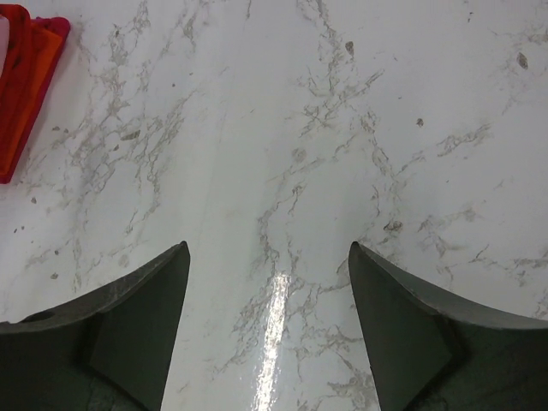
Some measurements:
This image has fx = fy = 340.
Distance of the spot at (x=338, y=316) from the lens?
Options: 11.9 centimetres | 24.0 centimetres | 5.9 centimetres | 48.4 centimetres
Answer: 24.0 centimetres
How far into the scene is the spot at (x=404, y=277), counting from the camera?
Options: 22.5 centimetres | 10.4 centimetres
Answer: 10.4 centimetres
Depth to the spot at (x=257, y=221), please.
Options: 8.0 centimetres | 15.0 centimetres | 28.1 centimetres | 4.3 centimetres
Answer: 28.1 centimetres
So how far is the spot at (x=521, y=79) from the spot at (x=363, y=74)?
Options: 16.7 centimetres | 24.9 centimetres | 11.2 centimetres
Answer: 11.2 centimetres
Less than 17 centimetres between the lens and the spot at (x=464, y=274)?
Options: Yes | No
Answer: No
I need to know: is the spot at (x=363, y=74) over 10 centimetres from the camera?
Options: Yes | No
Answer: Yes
